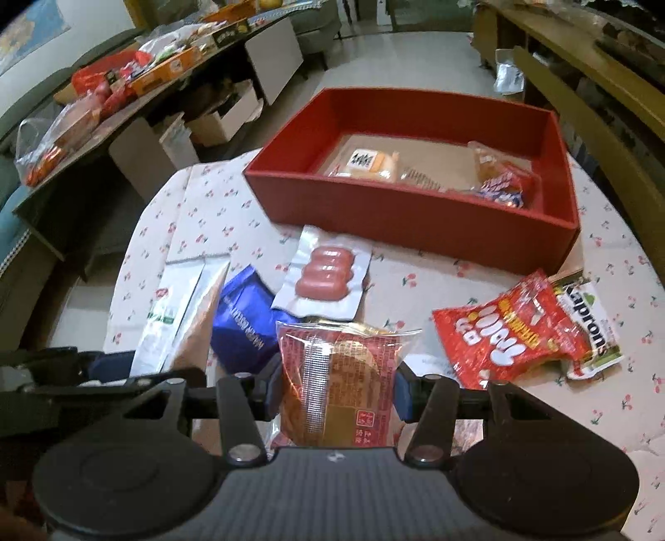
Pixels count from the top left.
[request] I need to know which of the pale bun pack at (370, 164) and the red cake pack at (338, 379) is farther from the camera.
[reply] It would be the pale bun pack.
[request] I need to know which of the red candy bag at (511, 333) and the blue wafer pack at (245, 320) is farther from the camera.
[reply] It would be the blue wafer pack.
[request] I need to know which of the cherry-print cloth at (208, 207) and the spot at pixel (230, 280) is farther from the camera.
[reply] It would be the cherry-print cloth at (208, 207).
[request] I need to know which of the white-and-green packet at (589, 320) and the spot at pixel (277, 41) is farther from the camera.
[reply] It would be the spot at pixel (277, 41).
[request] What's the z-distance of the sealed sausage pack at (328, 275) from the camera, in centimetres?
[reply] It's 25.1 centimetres away.
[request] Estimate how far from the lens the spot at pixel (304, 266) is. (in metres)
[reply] Around 0.273 metres.
